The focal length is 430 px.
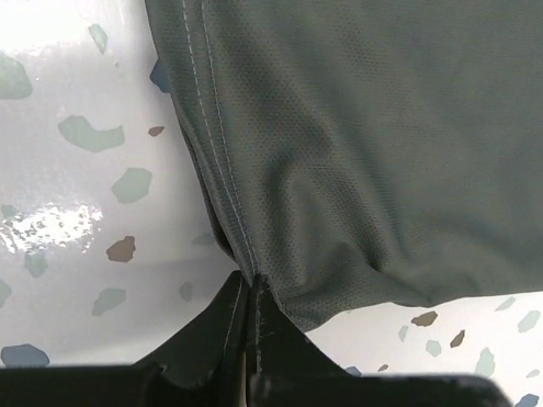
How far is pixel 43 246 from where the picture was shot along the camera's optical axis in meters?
0.142

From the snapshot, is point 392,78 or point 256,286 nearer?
point 256,286

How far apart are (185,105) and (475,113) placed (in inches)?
4.55

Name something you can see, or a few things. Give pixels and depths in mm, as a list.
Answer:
- stitched hem (207,108): 141 mm
- cloth (388,108): 161 mm

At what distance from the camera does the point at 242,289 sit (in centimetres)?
12.4

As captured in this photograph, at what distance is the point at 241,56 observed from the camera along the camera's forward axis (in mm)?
140

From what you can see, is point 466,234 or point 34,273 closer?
point 34,273

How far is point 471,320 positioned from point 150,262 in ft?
0.498

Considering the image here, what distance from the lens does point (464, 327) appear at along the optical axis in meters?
0.203

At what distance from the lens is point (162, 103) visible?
139mm

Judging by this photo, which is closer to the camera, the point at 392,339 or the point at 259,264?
the point at 259,264

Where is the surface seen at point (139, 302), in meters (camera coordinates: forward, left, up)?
(0.156, 0.048, -0.036)

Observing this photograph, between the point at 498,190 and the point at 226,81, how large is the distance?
0.126 meters

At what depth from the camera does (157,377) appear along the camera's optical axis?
0.130 feet

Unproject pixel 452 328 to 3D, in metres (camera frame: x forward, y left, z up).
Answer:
(0.201, -0.086, -0.060)

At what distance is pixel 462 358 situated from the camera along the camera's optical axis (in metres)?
0.208

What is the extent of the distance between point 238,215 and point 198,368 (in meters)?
0.083

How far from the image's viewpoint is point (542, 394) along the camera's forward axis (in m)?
0.233
